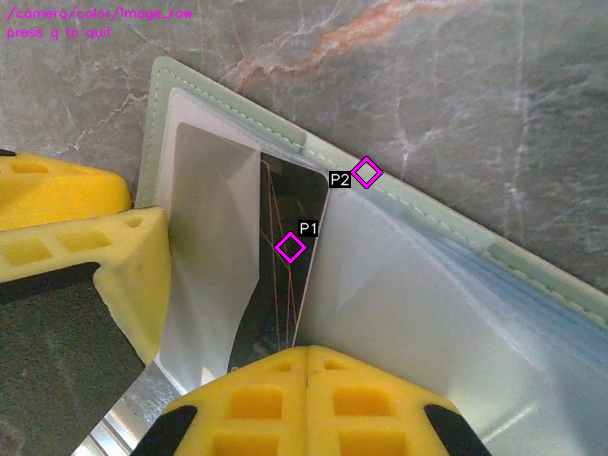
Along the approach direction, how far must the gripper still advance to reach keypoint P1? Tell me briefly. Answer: About 1.2 centimetres.
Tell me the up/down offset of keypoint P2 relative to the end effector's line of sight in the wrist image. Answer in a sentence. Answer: Jog 4.8 centimetres up.
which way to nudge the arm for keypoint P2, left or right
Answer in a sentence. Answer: I'd say right.
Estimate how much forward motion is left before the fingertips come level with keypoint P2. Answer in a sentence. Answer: Keypoint P2 is 0.7 centimetres ahead.
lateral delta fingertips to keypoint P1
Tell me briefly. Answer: From here, 0.5 centimetres to the left.
